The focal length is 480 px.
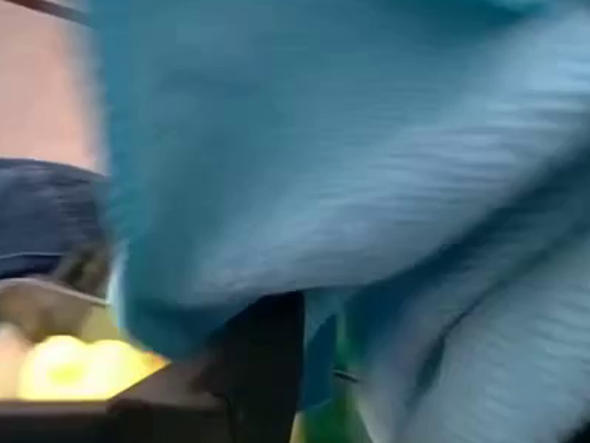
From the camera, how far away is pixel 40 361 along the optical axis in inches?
10.13

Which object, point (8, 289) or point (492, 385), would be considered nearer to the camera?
point (492, 385)

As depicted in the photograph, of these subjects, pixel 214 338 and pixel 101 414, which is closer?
pixel 101 414

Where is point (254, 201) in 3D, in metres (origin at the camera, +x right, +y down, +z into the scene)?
(-0.006, -0.003, 0.082)

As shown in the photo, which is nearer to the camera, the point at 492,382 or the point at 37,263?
the point at 492,382

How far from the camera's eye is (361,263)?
74 mm

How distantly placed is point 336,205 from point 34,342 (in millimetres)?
296

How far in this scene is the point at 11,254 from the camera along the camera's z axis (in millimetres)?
430

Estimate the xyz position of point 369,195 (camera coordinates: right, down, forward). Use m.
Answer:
(0.011, -0.004, 0.070)

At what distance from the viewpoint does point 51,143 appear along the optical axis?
58.43 inches

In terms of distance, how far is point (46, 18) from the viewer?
6.056ft

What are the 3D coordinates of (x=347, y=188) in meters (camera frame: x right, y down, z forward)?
(0.008, -0.005, 0.072)

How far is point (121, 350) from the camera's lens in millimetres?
251

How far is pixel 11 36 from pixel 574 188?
6.821ft

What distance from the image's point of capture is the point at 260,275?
0.079 m

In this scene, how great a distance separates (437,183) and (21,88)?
5.981 ft

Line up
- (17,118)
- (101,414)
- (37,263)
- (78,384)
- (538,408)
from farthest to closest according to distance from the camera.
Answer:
(17,118)
(37,263)
(78,384)
(538,408)
(101,414)

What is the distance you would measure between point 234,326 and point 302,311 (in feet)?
0.062

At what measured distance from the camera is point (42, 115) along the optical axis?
1553mm

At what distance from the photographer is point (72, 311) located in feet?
0.974

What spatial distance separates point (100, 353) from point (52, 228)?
24.6 cm

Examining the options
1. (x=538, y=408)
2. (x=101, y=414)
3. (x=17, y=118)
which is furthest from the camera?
(x=17, y=118)
